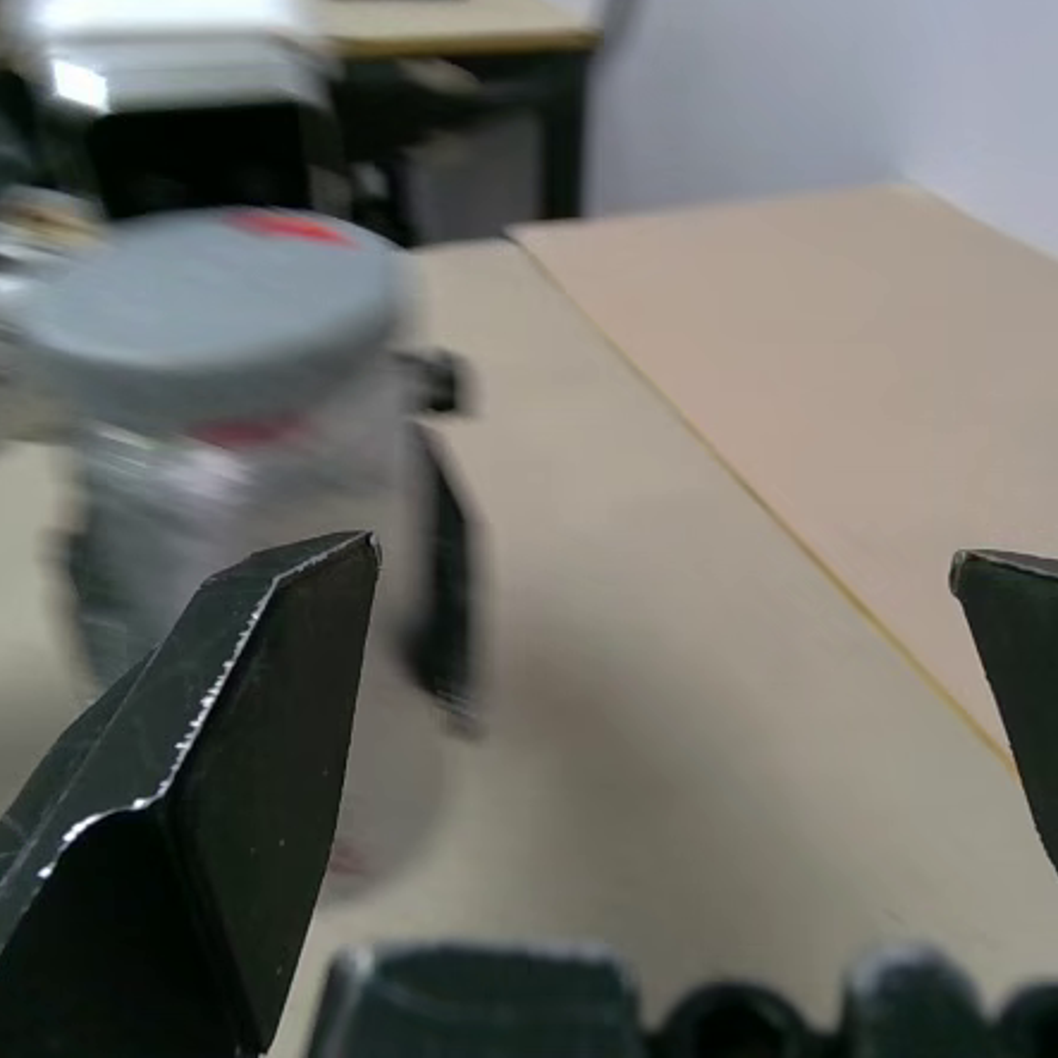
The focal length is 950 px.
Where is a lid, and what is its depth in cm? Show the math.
Position in the image: (208, 316)
Opposite edges: (35, 345), (400, 288)
Size in pixels = √((400 - 35)² + (345 - 288)²) = 369 px
Real size ≈ 4.4 cm
Distance from the camera = focal length · real size / size in pixels = 950 · 4.4 / 369 = 11.3 cm
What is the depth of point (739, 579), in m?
0.437
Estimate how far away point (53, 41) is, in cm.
15.1
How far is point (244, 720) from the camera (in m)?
0.067
